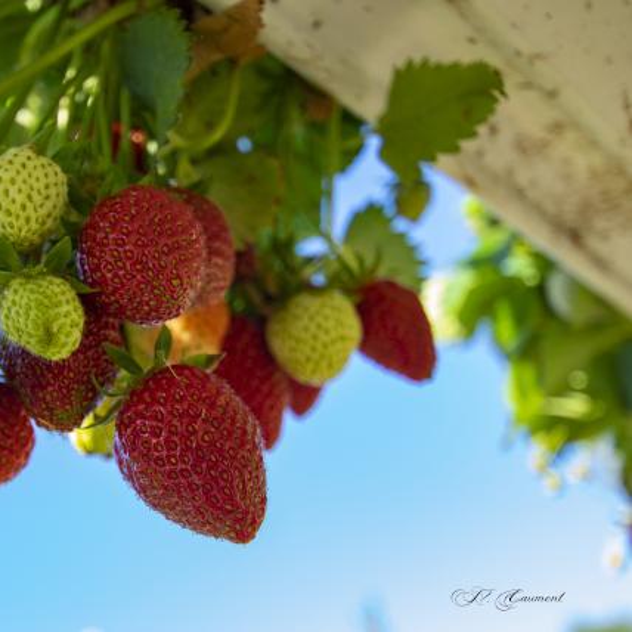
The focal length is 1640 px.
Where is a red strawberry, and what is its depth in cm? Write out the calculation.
Position in the image: (194, 452)
Edge pixels: (145, 380), (251, 539)
Apparent size = sqrt((251 - 145)^2 + (539 - 380)^2) = 191 px
Actual size: about 4.5 cm
Depth = focal length * actual size / apparent size = 1640 * 4.5 / 191 = 38.6 cm
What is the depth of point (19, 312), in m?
0.374
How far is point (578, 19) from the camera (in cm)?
42.7
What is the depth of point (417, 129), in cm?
49.4
